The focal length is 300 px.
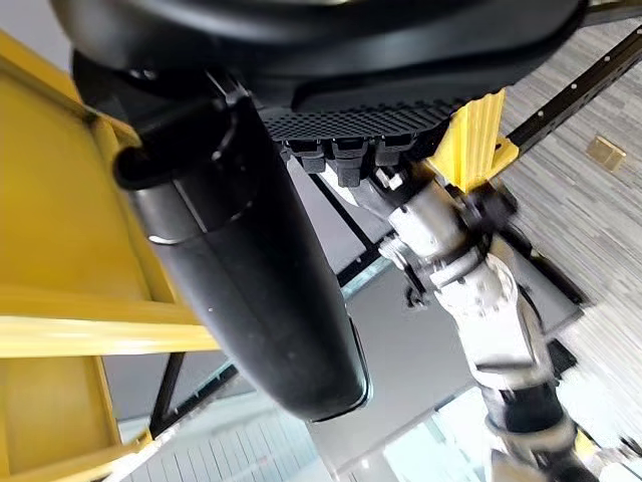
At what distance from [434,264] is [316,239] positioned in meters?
0.235

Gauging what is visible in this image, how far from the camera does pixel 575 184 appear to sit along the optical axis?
3.610ft

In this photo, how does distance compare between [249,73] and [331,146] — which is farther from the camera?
[331,146]

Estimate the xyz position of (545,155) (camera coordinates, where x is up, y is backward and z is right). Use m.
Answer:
(0.359, -1.132, 0.840)

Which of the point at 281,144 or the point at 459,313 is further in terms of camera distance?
the point at 459,313

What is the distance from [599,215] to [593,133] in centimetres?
34.1

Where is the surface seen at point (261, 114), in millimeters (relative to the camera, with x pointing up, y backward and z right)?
(29, -64, -12)

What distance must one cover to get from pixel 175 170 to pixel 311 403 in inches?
2.55

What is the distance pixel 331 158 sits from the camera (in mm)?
142

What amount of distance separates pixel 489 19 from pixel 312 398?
8.3 cm

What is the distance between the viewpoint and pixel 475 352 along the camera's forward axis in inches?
11.55

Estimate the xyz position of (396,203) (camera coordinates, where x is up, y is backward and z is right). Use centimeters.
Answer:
(4.3, -27.0, 6.8)

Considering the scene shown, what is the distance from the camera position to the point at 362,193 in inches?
11.03

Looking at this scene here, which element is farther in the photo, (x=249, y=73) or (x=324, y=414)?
(x=324, y=414)

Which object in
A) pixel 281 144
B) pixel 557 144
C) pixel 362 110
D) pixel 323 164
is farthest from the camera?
pixel 557 144

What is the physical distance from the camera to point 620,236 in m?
1.073

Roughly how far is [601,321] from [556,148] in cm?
102.5

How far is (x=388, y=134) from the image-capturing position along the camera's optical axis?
0.269 ft

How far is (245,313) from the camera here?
63 millimetres

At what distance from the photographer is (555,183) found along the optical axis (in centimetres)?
118.4

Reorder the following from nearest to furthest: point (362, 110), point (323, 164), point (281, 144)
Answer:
point (362, 110) → point (281, 144) → point (323, 164)

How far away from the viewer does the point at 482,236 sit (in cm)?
27.8
